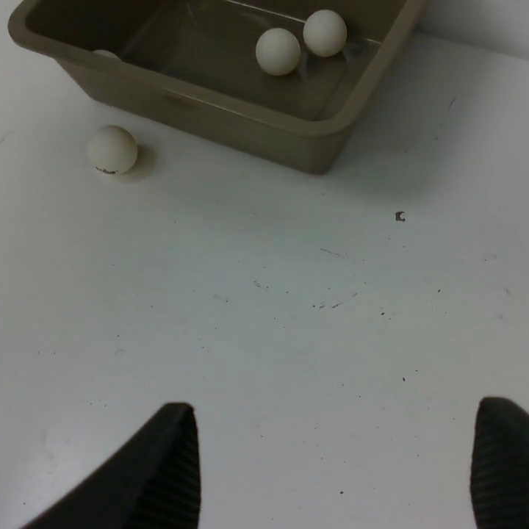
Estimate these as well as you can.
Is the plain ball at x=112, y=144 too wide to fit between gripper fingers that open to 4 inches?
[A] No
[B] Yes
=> [A]
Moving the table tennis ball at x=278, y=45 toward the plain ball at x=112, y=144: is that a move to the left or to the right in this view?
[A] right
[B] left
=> [B]
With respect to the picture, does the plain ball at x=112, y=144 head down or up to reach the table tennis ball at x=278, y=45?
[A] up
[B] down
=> [A]
